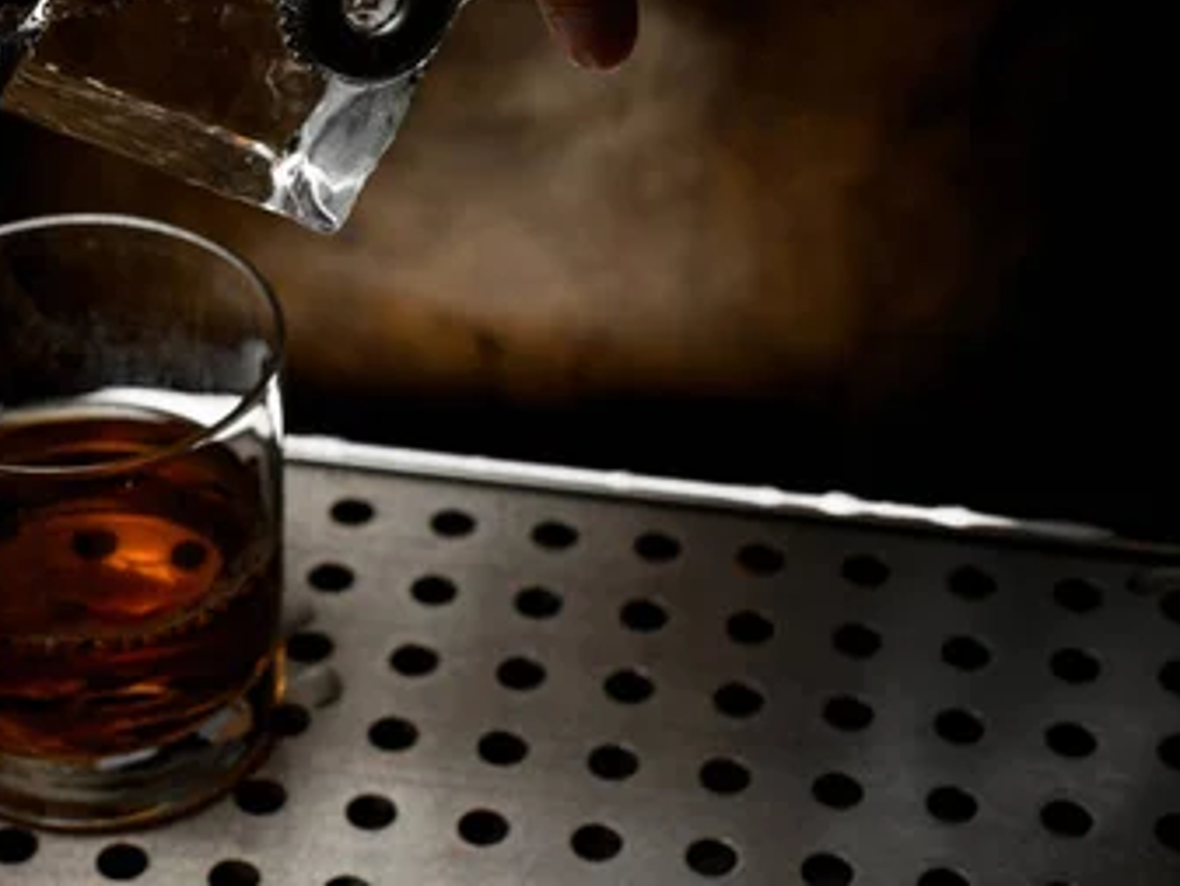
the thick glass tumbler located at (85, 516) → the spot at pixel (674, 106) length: 26.2 centimeters
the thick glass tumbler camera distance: 79.6 centimeters
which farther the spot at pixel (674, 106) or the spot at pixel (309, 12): The spot at pixel (674, 106)
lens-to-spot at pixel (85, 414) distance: 85.0 centimeters
